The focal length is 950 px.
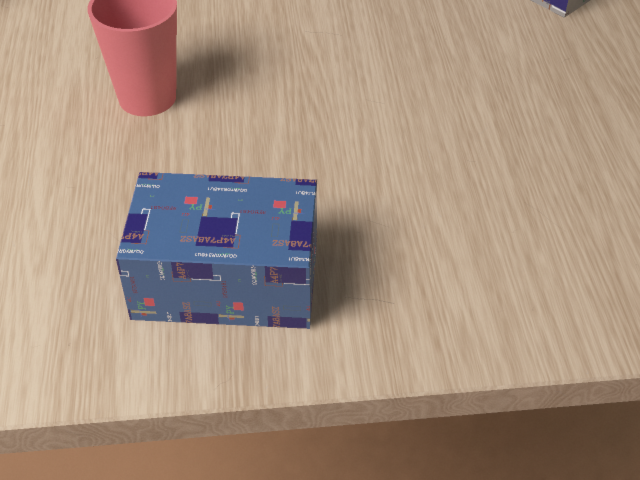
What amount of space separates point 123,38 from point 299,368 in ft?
0.905

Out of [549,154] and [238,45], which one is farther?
[238,45]

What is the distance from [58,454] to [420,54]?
107.0 centimetres

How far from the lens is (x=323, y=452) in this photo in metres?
1.588

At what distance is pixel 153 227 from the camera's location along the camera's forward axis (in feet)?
1.911

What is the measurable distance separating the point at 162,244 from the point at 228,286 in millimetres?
47

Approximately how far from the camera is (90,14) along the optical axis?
2.265 ft

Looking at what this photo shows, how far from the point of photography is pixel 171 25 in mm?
697

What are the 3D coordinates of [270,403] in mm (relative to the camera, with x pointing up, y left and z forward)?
(-98, 30, 569)

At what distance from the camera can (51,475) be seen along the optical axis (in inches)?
61.26

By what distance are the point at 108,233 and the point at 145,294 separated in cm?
9.1

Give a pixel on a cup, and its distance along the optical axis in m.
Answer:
(138,51), 0.692 m

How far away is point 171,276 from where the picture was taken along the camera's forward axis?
57.5 cm

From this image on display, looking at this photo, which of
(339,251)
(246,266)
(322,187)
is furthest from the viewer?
(322,187)

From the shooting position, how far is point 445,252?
25.65 inches

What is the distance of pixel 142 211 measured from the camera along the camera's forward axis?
23.30 inches

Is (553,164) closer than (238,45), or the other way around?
(553,164)

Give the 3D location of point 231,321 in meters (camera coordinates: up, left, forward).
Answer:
(-0.052, 0.056, 0.605)
